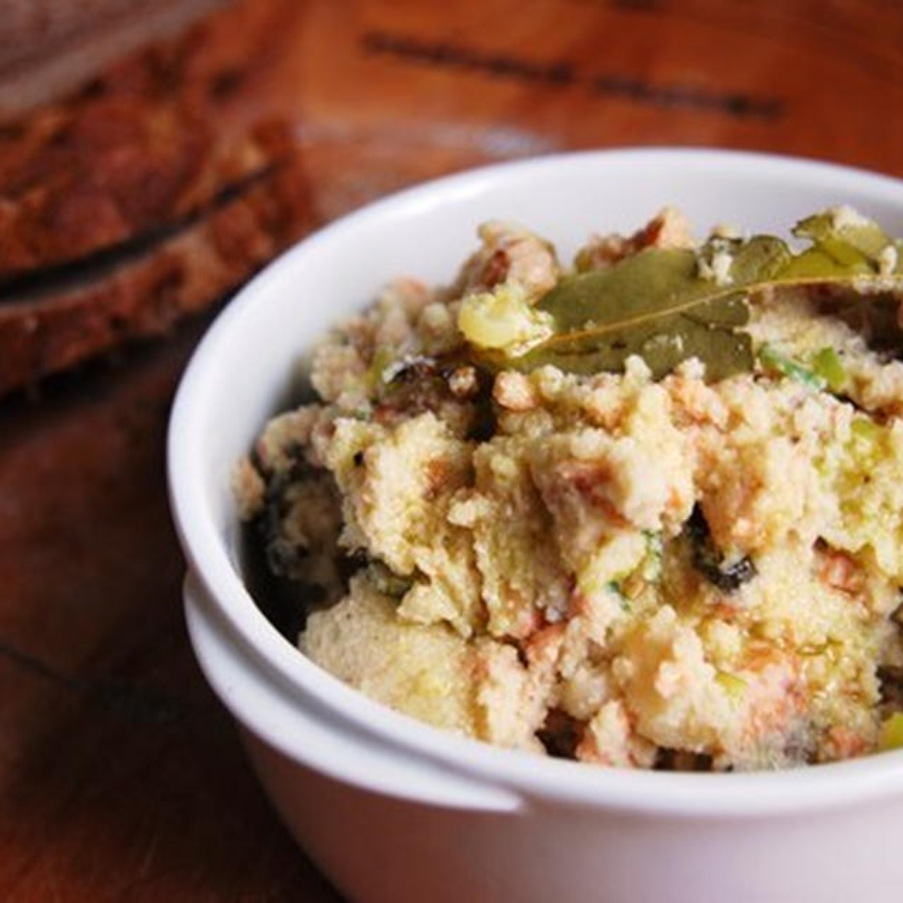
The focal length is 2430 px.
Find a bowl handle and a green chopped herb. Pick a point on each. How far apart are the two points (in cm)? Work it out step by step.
Bowl handle: at (322, 723), depth ≈ 29.0 cm
Green chopped herb: at (789, 367), depth ≈ 31.2 cm
Gap in the image plane ≈ 7.3 cm
Depth gap = 31.2 - 29.0 = 2.2 cm
Straight-line distance = √(gap in the image plane² + depth gap²) = √(7.3² + 2.2²) = 7.6 cm
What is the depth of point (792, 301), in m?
0.328
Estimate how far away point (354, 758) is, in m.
0.286
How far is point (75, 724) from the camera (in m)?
0.368
